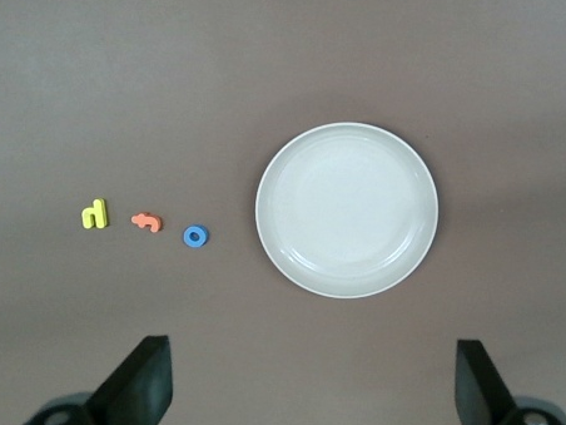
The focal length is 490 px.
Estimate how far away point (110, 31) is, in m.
0.51
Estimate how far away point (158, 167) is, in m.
0.54
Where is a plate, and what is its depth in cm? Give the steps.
Pixel: (344, 202)
Edge pixels: (256, 210), (437, 210)
Span in pixels = 437 - 256 = 181 px
Actual span ~ 19.7 cm
Depth = focal length * actual span / span in pixels = 490 * 19.7 / 181 = 53.3 cm
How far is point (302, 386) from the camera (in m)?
0.59
